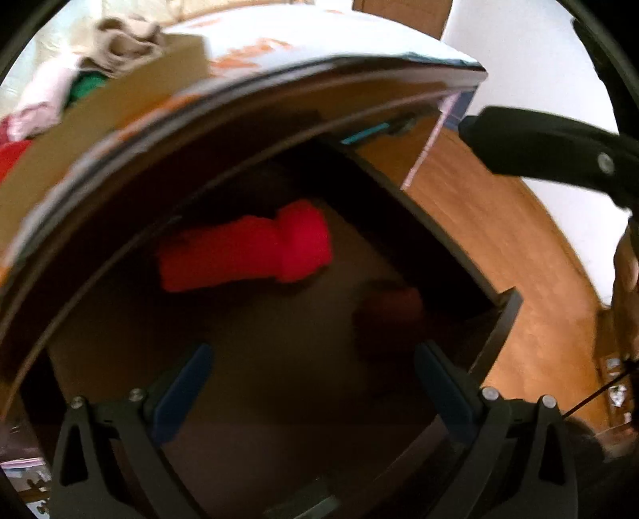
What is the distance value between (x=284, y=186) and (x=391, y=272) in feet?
0.453

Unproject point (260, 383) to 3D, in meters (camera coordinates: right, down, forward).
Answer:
(-0.041, 0.087, 0.175)

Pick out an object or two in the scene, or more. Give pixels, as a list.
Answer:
- open drawer (495, 331)

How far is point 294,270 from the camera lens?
18.8 centimetres

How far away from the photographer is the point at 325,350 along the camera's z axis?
0.190m

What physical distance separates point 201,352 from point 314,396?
0.113 metres

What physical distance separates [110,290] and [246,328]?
0.151 metres

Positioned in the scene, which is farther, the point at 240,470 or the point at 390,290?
the point at 390,290

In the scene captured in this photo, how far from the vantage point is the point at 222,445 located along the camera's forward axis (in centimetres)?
15.0

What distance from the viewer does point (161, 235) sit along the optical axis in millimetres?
211

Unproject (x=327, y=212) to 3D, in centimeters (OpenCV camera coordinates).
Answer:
(1.4, -6.0, 23.9)

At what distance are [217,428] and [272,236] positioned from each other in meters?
0.158

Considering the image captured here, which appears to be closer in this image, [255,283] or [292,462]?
[292,462]

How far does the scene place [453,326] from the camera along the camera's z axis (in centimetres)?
20.1

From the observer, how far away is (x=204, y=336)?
18.3 cm

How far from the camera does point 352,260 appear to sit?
0.222 m

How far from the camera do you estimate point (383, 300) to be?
20.9 cm
